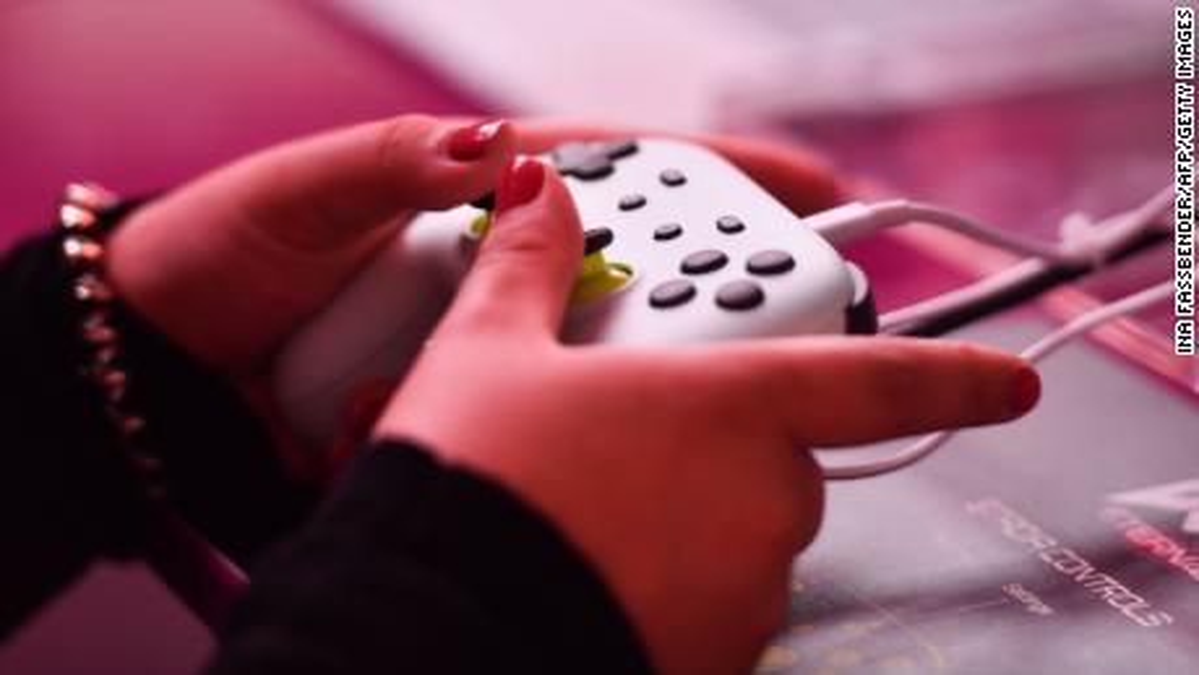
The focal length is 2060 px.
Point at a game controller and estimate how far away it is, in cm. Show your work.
Location: (624, 285)
Opposite edges: (285, 347), (827, 243)
Size in the image = √((827 - 285)² + (347 - 243)²) = 552 px
Physical size ≈ 11.3 cm
Distance from the camera = focal length · physical size / size in the image = 2060 · 11.3 / 552 = 42.2 cm
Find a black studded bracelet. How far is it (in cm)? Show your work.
Location: (100, 321)
Opposite edges: (74, 183), (152, 496)
Size in the image = √((152 - 74)² + (496 - 183)²) = 323 px
Physical size ≈ 7.5 cm
Distance from the camera = focal length · physical size / size in the image = 2060 · 7.5 / 323 = 47.8 cm
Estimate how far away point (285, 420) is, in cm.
48.1
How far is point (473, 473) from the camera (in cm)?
35.0
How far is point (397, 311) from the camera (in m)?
0.460
